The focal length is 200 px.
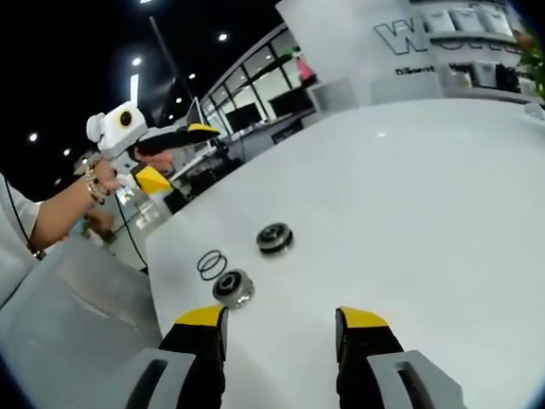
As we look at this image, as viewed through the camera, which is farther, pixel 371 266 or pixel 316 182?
pixel 316 182

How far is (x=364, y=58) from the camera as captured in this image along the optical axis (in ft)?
5.567

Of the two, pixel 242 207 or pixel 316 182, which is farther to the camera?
pixel 242 207

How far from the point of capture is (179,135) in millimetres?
255

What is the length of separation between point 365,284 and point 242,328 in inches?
4.46

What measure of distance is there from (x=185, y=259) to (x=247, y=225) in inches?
4.89

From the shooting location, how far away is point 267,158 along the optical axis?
70.4 cm

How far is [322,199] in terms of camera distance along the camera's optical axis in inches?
11.31

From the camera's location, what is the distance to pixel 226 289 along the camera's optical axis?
0.583 ft

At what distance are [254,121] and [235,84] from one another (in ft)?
6.502

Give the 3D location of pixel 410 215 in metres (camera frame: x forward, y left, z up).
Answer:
(0.176, -0.146, -0.011)

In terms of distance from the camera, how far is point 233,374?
4.44 inches

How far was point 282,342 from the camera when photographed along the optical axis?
0.418ft

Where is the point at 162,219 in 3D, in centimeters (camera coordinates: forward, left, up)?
(384.7, 238.0, -29.9)

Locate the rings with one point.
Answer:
(210, 265)

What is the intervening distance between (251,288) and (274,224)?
0.278 ft

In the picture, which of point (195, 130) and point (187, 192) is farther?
point (187, 192)

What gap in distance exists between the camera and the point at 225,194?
1.743 ft
